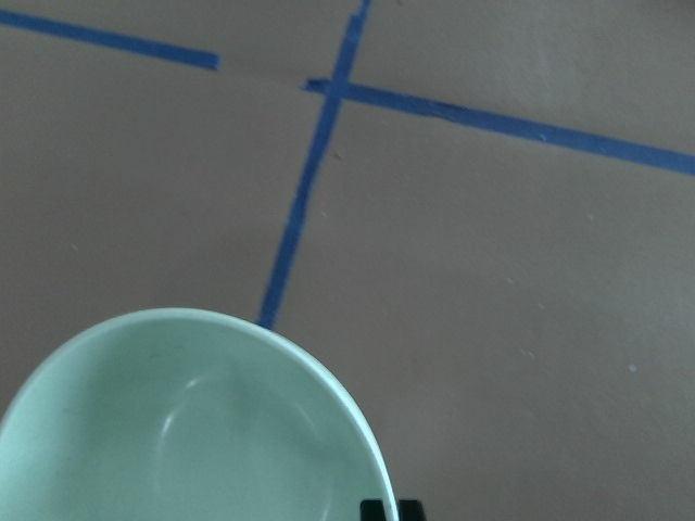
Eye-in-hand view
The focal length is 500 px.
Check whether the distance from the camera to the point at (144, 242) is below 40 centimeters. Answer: Yes
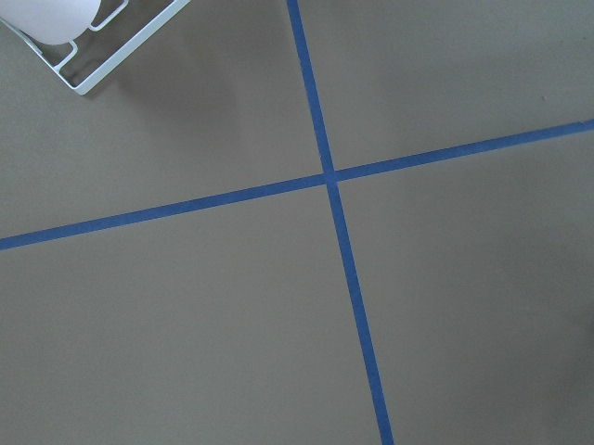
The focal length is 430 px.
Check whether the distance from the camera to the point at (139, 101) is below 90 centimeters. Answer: Yes
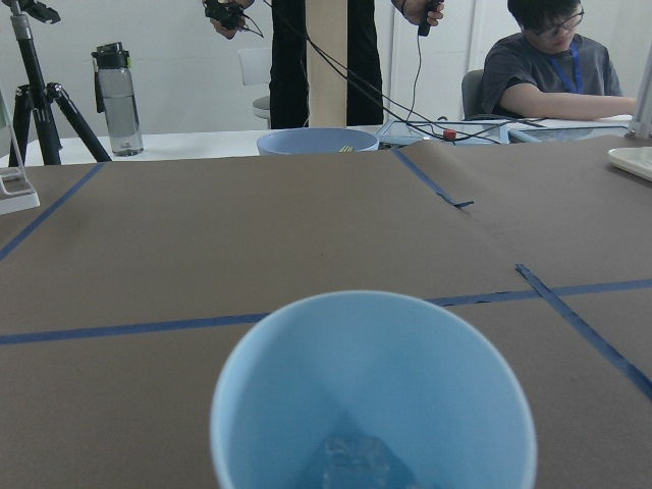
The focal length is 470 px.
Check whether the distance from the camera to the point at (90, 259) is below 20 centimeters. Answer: No
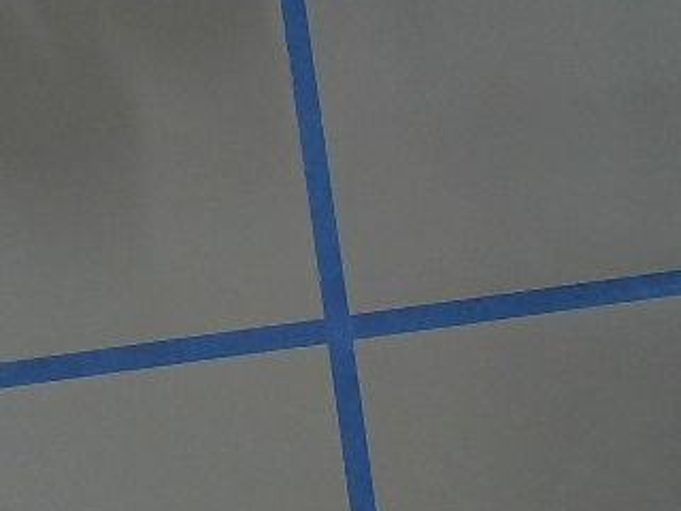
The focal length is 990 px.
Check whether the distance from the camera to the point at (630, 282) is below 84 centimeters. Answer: Yes
